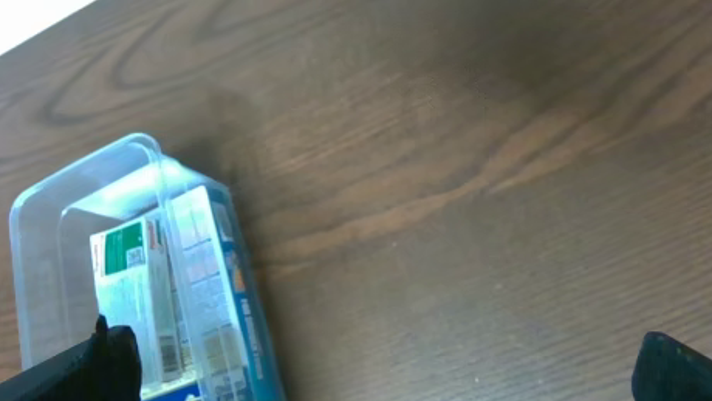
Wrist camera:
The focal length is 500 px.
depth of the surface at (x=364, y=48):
0.410 m
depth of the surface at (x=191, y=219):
0.395 m
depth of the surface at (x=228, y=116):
0.445 m
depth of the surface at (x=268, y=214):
0.412 m
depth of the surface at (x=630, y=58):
0.333 m
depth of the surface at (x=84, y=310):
0.393 m
